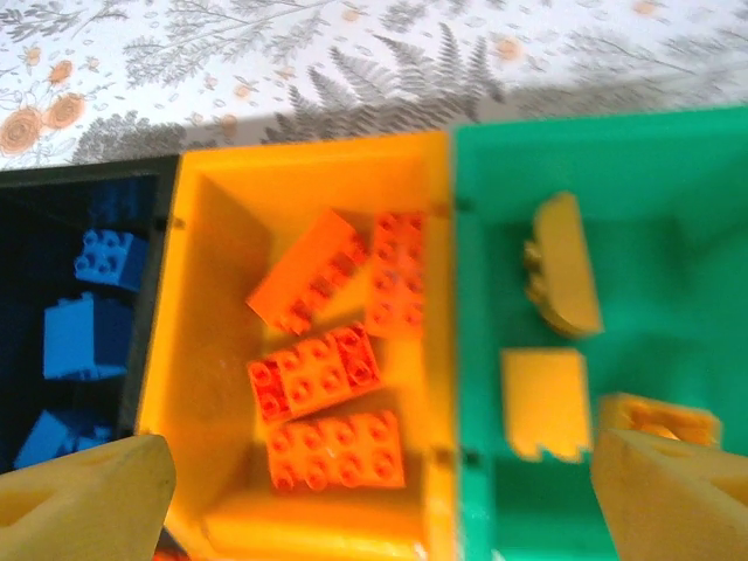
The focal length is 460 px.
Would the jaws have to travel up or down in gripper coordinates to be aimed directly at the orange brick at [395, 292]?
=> Down
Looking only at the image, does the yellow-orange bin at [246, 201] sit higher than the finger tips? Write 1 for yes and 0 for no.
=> 1
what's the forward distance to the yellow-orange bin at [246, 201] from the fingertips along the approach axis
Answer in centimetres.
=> Roughly 15.1 centimetres
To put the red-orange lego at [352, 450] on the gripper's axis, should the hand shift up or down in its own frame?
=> Down
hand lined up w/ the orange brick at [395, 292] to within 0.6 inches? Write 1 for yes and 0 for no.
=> 0
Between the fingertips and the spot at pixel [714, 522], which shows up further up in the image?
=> The fingertips
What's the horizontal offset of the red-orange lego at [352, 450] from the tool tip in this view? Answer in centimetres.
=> Left: 1.2 centimetres
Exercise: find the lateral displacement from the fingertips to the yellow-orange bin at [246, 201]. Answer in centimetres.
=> Left: 6.5 centimetres
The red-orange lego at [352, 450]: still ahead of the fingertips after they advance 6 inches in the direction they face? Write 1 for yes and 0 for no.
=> 0
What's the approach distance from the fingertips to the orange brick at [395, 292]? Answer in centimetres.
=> Roughly 13.2 centimetres
